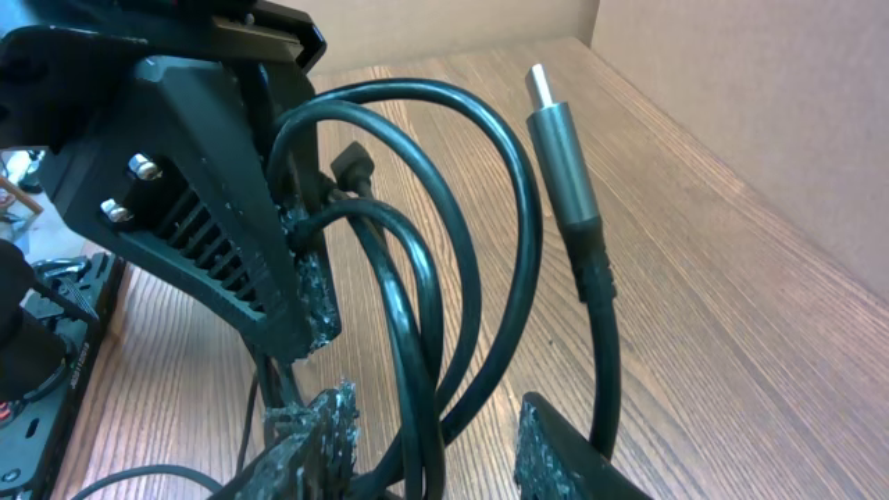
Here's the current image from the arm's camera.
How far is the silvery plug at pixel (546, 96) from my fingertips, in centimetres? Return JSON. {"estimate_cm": 6.6}
